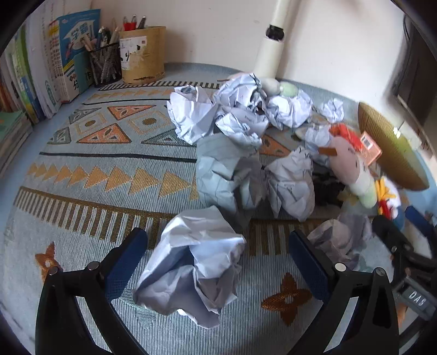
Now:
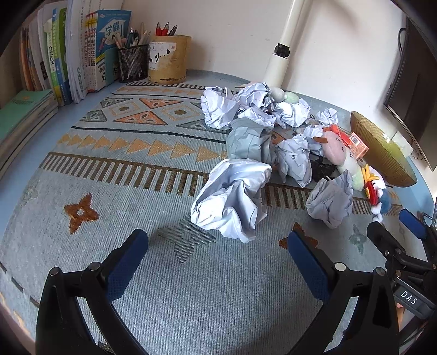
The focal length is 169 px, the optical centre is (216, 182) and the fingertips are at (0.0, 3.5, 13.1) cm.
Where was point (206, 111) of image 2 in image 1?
[174, 120]
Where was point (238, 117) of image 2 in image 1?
[216, 127]
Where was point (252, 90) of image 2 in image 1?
[237, 84]
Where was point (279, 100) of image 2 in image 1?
[273, 94]
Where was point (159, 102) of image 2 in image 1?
[128, 110]
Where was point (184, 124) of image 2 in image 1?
[151, 139]
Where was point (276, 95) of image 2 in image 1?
[269, 88]
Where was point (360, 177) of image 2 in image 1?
[373, 193]
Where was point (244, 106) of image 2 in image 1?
[225, 109]
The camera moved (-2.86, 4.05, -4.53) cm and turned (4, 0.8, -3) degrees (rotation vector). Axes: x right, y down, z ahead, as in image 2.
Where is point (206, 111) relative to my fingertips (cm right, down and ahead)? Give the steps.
Same point in image 1: (174, 120)
Lens distortion: small
Corrected for the turn = (174, 120) rotated by (-4, -0.8, 3) degrees = (175, 131)
Parallax in x = 175 - 206 = -31 px
Pixels from centre = 175 - 216 = -41 px
Depth = (focal length · move right - pixels from centre · move ahead) / parallax = (169 · (-2.86) - (-41) · (-4.53)) / (-31) = (-483.34 - 185.73) / (-31) = -669.07 / (-31) = 21.6 cm
Right of the camera ≈ -1.4 cm
Down from the camera ≈ -9.8 cm
Offset = (right, down, depth) - fingertips = (-1.4, -9.8, 21.6) - (0.0, 3.5, 13.1) = (-1.4, -13.3, 8.5) cm
Would closing now pinch that exact spot? no
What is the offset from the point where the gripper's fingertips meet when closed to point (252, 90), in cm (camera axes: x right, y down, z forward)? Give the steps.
Same point in image 1: (237, 84)
Lens distortion: too large to triangulate
Depth ≈ 22.9 cm
Right of the camera ≈ 5.6 cm
Down from the camera ≈ -14.3 cm
Offset = (right, down, depth) - fingertips = (5.6, -14.3, 22.9) - (0.0, 3.5, 13.1) = (5.6, -17.8, 9.8) cm
Would closing now pinch that exact spot? no
